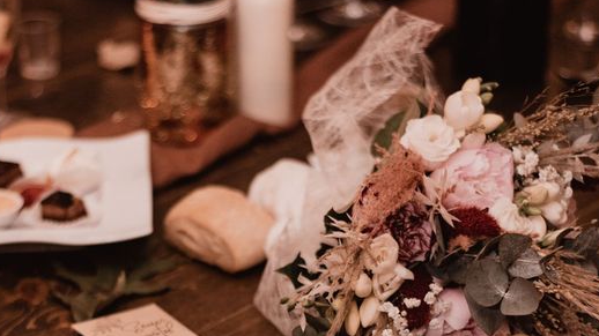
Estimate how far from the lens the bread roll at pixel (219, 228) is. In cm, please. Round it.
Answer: 126 centimeters from the camera.
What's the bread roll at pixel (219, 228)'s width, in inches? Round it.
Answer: Probably around 3 inches.
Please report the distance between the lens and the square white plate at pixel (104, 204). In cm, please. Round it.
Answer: Somewhere near 131 centimeters.
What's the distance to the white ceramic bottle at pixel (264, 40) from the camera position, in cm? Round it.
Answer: The white ceramic bottle at pixel (264, 40) sits about 147 centimeters away.
